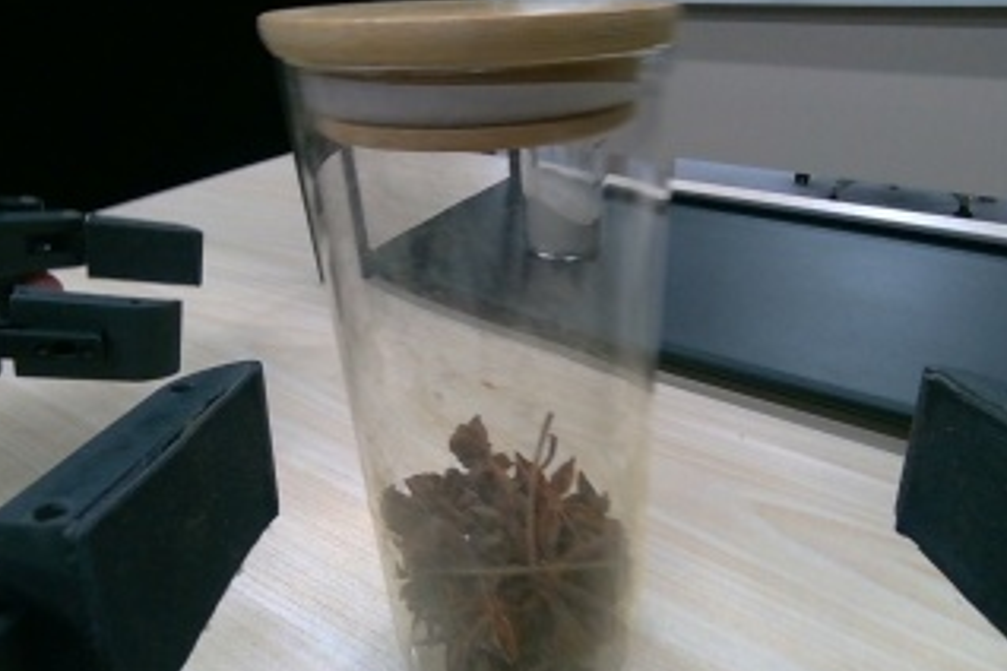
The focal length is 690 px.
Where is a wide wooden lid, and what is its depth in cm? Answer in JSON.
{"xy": [438, 33], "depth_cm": 8.7}
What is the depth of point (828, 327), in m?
0.315
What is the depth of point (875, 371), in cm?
28.1
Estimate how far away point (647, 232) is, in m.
0.121
